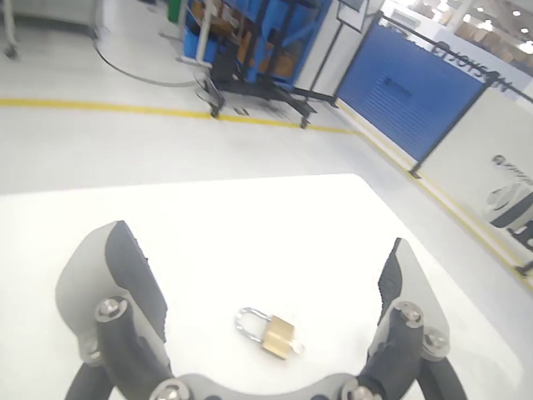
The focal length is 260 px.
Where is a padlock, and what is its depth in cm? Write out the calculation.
Pixel: (277, 340)
Edge pixels: (236, 314), (303, 350)
Size in pixels = √((303 - 236)² + (350 - 314)²) = 76 px
True size ≈ 9.8 cm
Depth = focal length · true size / size in pixels = 260 · 9.8 / 76 = 33.5 cm
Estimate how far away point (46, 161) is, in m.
1.23
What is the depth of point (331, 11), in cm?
249.7
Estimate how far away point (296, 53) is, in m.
2.75
